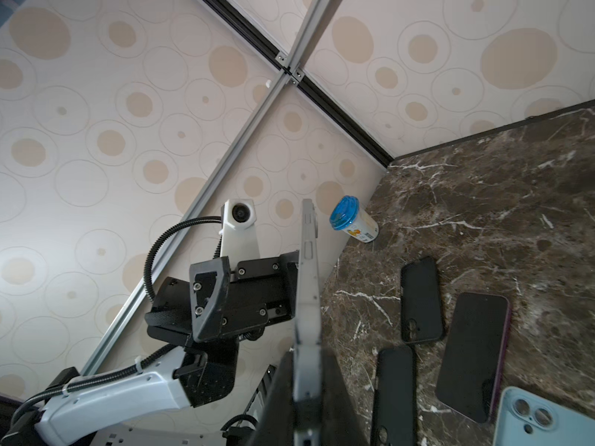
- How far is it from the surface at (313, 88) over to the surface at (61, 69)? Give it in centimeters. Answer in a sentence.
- They're about 61.8 centimeters apart.
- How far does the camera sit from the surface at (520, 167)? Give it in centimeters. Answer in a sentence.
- I'd say 39.9 centimeters.
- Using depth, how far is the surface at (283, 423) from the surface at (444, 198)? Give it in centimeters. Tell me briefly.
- Estimated: 55.3 centimeters.
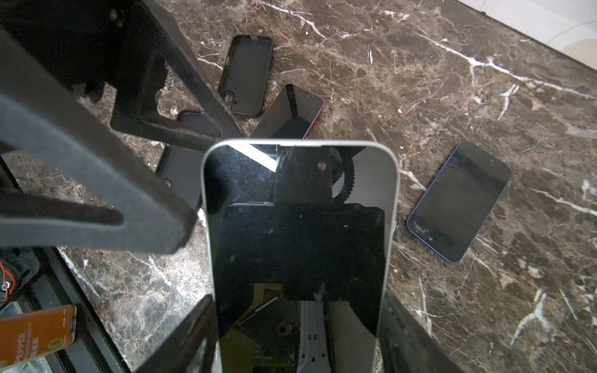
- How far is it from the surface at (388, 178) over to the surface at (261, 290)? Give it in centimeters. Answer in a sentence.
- They're about 6.3 centimeters apart.
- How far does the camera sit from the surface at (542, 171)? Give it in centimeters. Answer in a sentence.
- I'd say 27.5 centimeters.
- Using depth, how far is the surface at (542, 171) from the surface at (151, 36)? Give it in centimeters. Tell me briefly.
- Estimated: 43.4 centimeters.
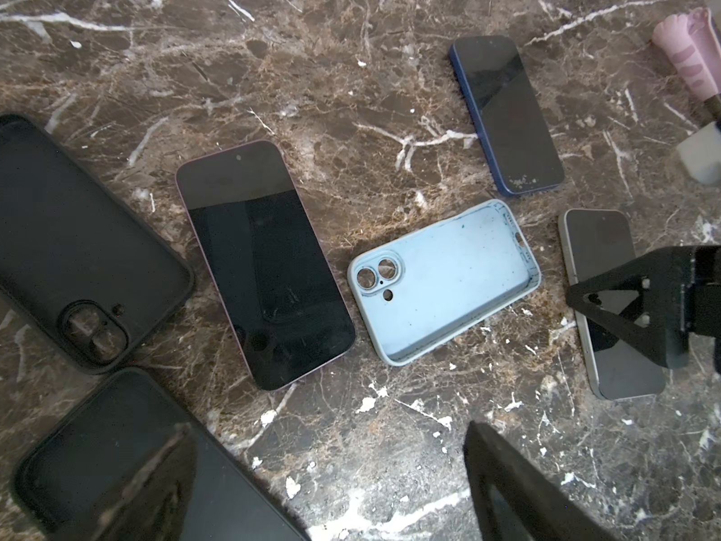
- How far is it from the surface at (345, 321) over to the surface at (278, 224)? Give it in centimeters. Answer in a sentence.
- They're about 7.4 centimeters apart.
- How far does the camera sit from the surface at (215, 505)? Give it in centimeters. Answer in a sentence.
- I'd say 15.9 centimeters.
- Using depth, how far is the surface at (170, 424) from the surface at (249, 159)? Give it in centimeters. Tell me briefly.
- Estimated: 15.7 centimeters.
